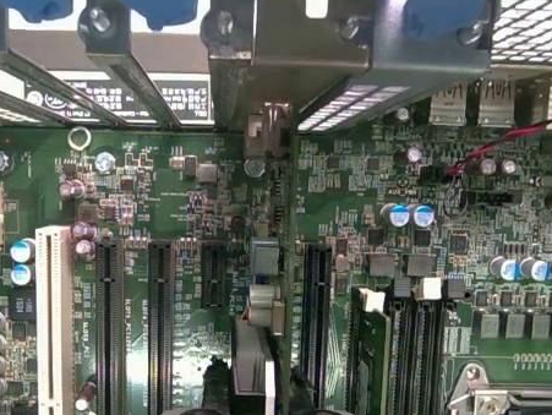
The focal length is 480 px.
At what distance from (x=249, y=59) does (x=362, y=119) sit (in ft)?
0.259

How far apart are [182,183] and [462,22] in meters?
0.129

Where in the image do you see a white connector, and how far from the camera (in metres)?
(50, 333), 0.174 metres

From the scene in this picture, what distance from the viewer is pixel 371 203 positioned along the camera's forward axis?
0.644 feet

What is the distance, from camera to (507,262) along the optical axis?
0.195 meters

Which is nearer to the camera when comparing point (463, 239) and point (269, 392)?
point (269, 392)

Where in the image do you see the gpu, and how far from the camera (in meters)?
(253, 403), 0.120 meters

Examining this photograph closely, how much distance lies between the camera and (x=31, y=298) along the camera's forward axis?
178 mm

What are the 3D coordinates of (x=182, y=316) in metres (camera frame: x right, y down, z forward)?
(-0.037, 0.044, 0.189)

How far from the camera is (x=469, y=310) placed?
20.2 centimetres

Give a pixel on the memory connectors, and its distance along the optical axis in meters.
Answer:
(409,353), 0.197 meters

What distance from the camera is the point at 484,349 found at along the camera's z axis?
0.669 feet

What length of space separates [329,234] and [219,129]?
0.197 feet

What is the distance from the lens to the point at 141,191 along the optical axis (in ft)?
0.609

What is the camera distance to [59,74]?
96 mm

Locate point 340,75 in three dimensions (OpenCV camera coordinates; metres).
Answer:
(0.012, -0.024, 0.090)

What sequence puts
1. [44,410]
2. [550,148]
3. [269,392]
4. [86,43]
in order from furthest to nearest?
[550,148]
[44,410]
[269,392]
[86,43]

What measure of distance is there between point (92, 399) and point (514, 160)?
0.636 ft

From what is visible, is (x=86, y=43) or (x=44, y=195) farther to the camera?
(x=44, y=195)

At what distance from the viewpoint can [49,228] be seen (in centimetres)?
17.2

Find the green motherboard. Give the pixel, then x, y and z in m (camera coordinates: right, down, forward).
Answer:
(147, 192), at (-0.050, -0.006, 0.186)
